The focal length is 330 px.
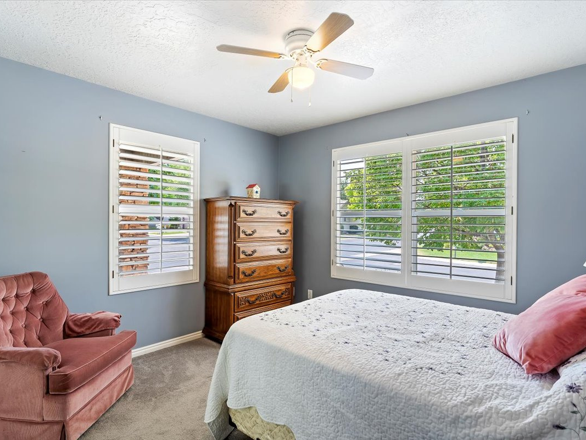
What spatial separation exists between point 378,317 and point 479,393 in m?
0.97

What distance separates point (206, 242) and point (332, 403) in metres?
2.82

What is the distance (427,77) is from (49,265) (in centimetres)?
363

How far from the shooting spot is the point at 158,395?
2535 millimetres

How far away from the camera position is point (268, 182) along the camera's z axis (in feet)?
15.5

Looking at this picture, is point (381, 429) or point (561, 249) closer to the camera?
point (381, 429)

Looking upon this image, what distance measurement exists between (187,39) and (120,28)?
0.42 meters

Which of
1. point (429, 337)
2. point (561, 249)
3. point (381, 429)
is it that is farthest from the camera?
point (561, 249)

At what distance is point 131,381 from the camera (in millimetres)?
2597

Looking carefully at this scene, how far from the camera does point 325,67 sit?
7.21ft

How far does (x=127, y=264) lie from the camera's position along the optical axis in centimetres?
320

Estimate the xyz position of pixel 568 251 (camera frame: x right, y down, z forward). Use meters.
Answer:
(2.23, 0.26, 2.68)

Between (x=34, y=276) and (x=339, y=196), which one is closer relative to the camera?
(x=34, y=276)

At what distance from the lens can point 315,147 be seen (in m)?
4.43

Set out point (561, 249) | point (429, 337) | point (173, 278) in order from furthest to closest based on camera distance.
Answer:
point (173, 278) > point (561, 249) > point (429, 337)

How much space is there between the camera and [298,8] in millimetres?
1914

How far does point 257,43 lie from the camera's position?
2.28 m

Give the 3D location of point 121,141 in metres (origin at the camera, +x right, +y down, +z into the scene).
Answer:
(-1.69, -0.78, 3.20)

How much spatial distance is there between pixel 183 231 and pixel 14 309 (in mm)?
1644

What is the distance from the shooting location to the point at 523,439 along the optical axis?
1.04m

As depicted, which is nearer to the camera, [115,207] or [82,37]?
[82,37]

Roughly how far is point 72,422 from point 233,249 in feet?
6.60

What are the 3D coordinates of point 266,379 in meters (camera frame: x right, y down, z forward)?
(-0.14, 0.84, 1.72)
